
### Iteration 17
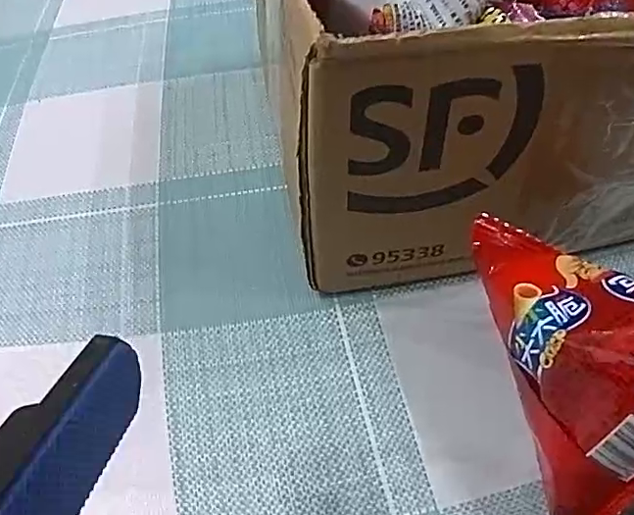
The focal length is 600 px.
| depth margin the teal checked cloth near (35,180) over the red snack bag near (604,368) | 12.4 cm |
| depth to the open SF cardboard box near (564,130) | 16.4 cm |

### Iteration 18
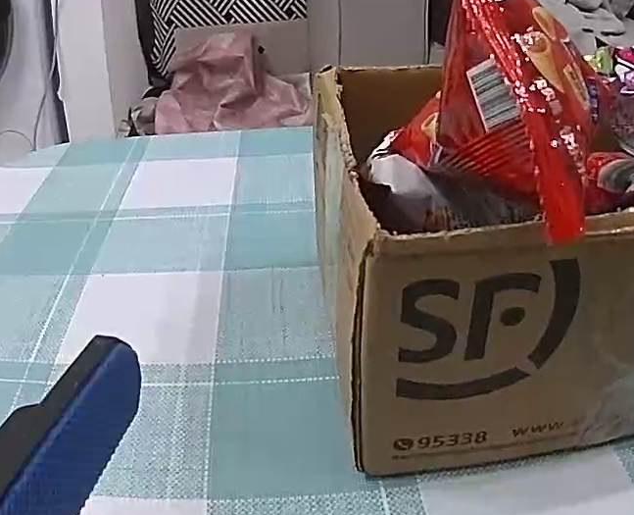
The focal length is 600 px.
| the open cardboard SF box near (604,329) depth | 17.7 cm |
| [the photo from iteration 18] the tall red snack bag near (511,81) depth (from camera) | 14.5 cm |
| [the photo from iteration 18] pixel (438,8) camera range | 131.4 cm |
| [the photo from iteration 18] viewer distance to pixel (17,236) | 37.2 cm |
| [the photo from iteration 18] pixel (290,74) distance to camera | 205.8 cm |
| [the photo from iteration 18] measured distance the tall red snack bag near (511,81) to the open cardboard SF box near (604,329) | 8.7 cm |
